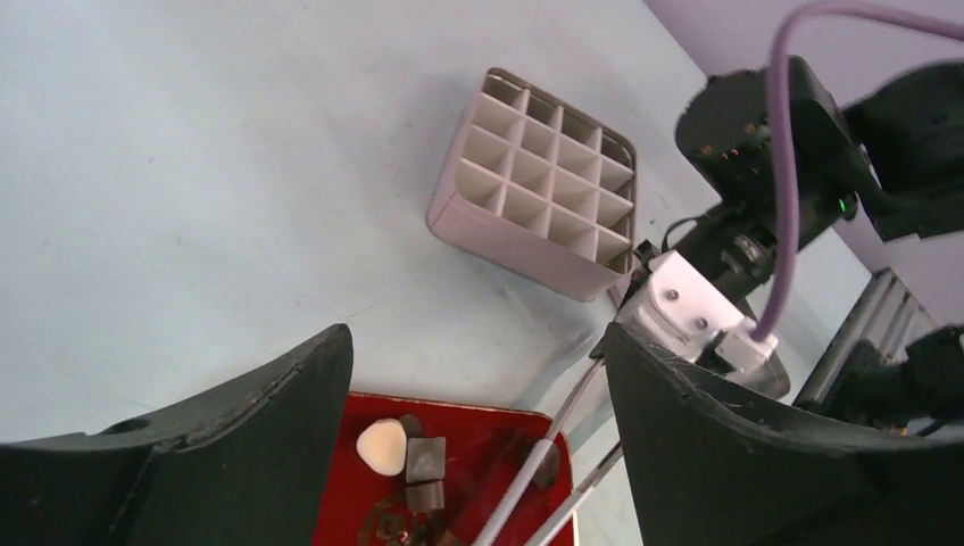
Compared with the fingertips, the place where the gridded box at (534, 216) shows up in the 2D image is higher.
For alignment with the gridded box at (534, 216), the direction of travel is right.
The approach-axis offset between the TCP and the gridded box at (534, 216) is 0.239 meters.
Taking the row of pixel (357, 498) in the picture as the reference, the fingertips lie above it.
